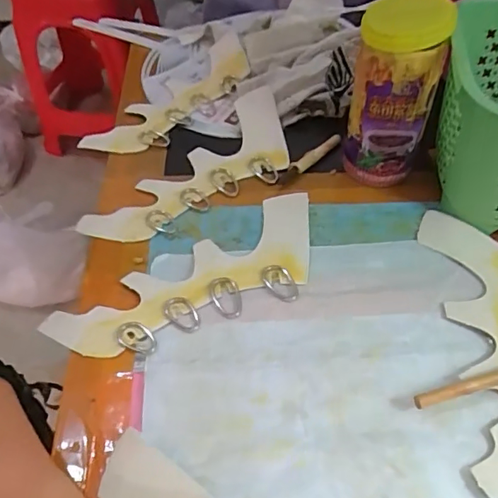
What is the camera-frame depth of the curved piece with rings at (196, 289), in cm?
36.4
